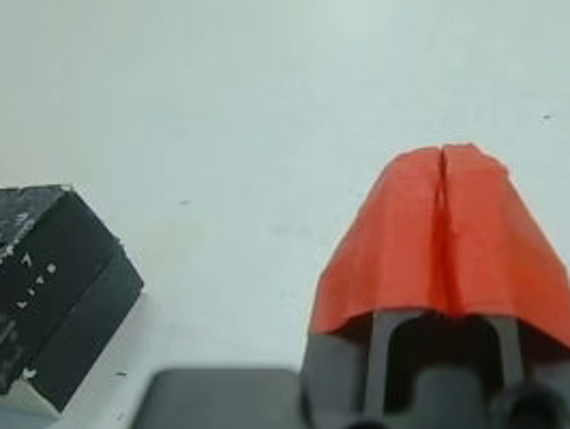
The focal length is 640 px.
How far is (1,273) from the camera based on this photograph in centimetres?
17.6

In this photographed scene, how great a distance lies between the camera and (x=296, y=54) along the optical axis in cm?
33.6

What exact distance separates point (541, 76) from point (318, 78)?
0.106 m

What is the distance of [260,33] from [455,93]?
0.127m

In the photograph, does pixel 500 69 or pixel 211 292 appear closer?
pixel 211 292

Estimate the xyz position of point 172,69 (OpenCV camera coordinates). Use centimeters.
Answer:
(-5.4, -7.3, 34.4)

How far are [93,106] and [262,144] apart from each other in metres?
0.094

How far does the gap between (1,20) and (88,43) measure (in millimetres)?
81

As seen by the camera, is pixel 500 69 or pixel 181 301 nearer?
pixel 181 301

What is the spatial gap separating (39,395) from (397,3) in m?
0.278

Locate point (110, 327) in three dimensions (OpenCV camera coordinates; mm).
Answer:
(-51, 34, 210)

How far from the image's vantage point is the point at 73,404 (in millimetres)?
195

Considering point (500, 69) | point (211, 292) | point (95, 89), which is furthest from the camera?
point (95, 89)

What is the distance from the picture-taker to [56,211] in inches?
7.51

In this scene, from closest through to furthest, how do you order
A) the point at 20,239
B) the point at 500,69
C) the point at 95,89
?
the point at 20,239 → the point at 500,69 → the point at 95,89

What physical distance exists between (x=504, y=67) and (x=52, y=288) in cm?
21.3

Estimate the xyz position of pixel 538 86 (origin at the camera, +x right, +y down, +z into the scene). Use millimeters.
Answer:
(114, -59, 275)

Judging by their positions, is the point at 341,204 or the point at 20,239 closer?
the point at 20,239

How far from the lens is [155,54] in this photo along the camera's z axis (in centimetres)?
36.1

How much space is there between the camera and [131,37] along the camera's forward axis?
0.384 m

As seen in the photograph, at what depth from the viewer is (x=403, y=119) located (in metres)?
0.275

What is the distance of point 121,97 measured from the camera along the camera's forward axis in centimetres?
33.1

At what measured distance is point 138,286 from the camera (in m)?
0.220
